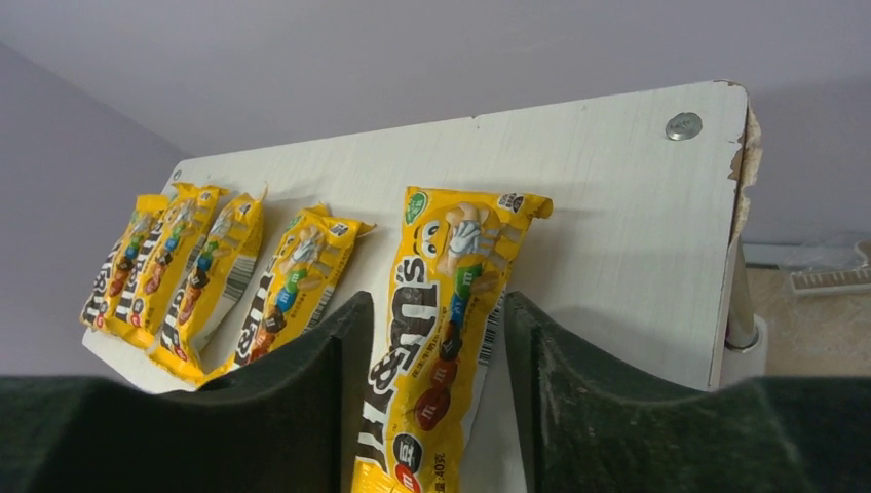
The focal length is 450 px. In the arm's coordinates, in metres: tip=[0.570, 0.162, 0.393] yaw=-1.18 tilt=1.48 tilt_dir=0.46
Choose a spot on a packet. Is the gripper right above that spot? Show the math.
Packet: at (213, 287)
Going straight down, the gripper lands at: (439, 299)
Error right in the image ~ -0.170 m
Error up in the image ~ 0.058 m
Image right, in the arm's axes = (cos(yaw), sin(yaw)) = (cos(-1.18), sin(-1.18)) = (0.381, -0.925)
Image up, in the arm's axes = (-sin(yaw), cos(yaw)) = (0.925, 0.381)
Move = error right * image right + error up * image up = -0.170 * (0.381, -0.925) + 0.058 * (0.925, 0.381) = (-0.011, 0.179) m
Goal = tip + move = (0.570, 0.162) + (-0.011, 0.179) = (0.559, 0.341) m
Length of the move = sqrt((-0.011)**2 + 0.179**2) = 0.179 m
Lined up (within 0.02 m)? 0.179 >= 0.02, so no
